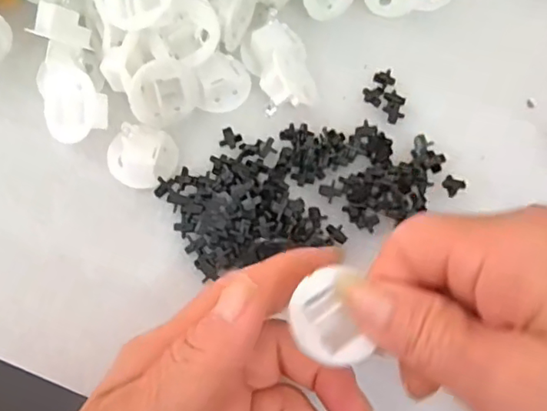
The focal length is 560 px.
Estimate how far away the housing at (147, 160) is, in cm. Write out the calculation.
Opposite edges: (106, 156), (178, 156)
Actual span ~ 3.3 cm
Apparent span = 178 - 106 = 72 px
Depth = focal length * actual span / apparent span = 560 * 3.3 / 72 = 25.7 cm
